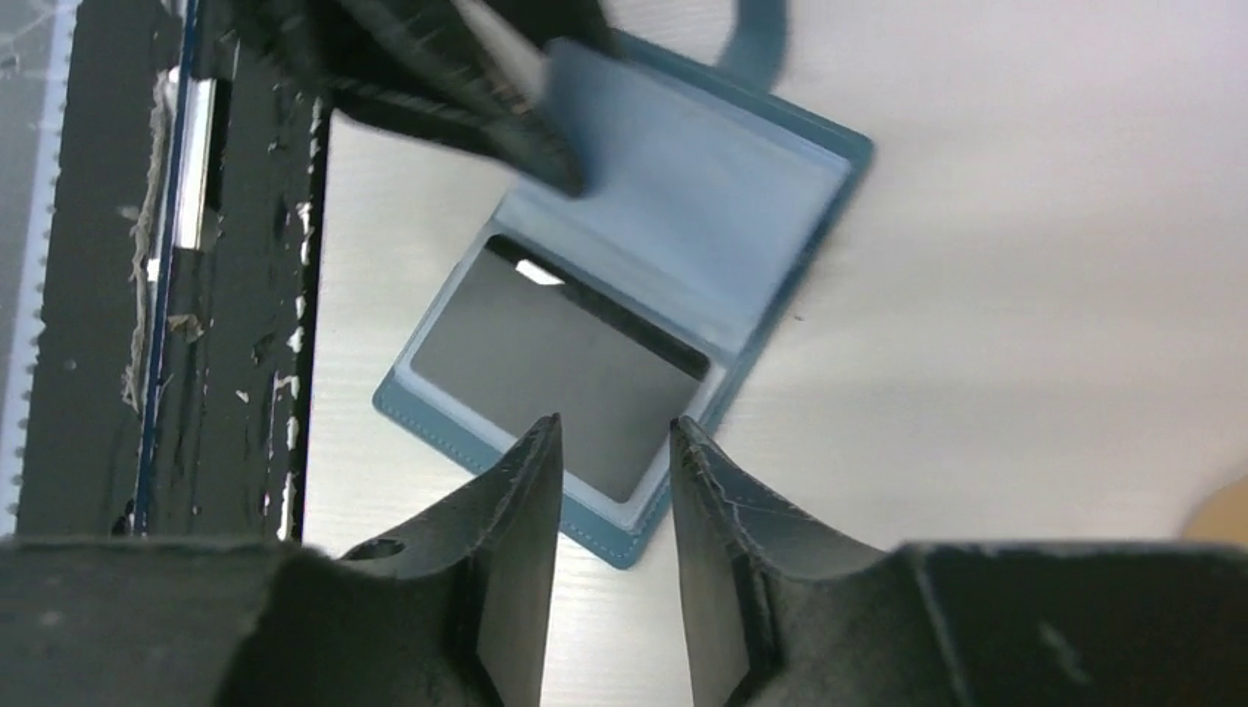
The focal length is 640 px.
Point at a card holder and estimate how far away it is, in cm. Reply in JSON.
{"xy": [599, 320], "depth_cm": 20.9}
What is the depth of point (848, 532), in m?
0.194
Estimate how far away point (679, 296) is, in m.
0.205
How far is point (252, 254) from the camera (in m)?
0.241
